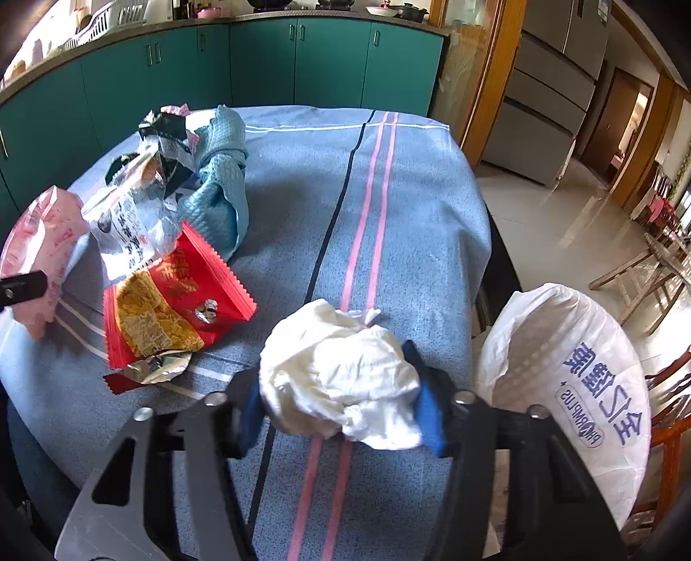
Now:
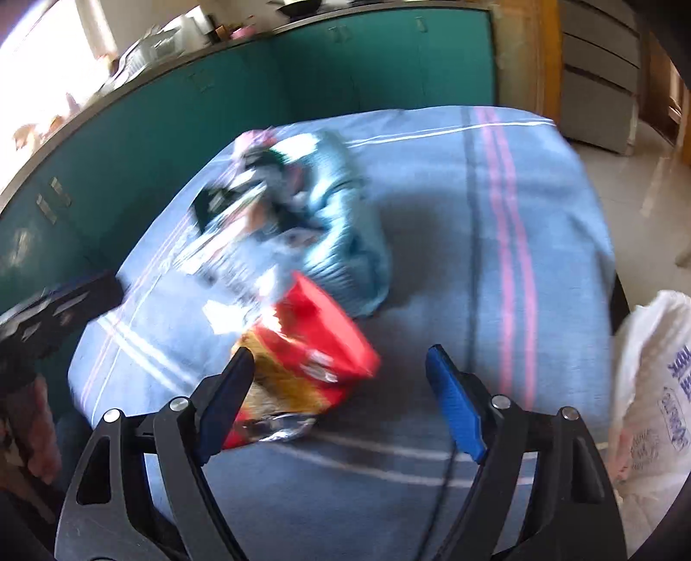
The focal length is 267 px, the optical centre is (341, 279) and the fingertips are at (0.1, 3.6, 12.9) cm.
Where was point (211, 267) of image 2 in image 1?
[107, 216]
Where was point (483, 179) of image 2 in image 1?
[364, 165]
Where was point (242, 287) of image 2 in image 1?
[129, 234]
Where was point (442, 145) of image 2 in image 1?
[336, 137]
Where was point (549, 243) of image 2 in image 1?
[413, 220]
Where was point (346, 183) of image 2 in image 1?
[224, 149]
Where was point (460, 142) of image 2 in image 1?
[354, 135]
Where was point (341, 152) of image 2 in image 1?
[231, 126]
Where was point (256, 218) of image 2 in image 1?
[146, 175]
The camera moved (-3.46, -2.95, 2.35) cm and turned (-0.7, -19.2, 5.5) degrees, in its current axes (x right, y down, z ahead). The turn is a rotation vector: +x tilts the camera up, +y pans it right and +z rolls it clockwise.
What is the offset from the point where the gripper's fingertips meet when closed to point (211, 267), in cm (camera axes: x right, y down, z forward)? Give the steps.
In image 1: (107, 216)
Lens distortion: too large to triangulate
Depth: about 14.0 cm
Right of the camera: about -7.5 cm
Down from the camera: about -0.7 cm
Offset = (right, down, depth) - fingertips = (-7.5, -0.7, 14.0) - (0.1, 3.6, 12.9) = (-7.6, -4.3, 1.1) cm
Between the fingers? no
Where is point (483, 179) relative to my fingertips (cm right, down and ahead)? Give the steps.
In image 1: (364, 165)
Lens distortion: too large to triangulate
Depth: about 18.9 cm
Right of the camera: about 11.9 cm
Down from the camera: about -8.4 cm
Offset = (right, down, depth) - fingertips = (11.9, -8.4, 18.9) - (0.1, 3.6, 12.9) = (11.8, -12.0, 6.0) cm
Between the fingers? no
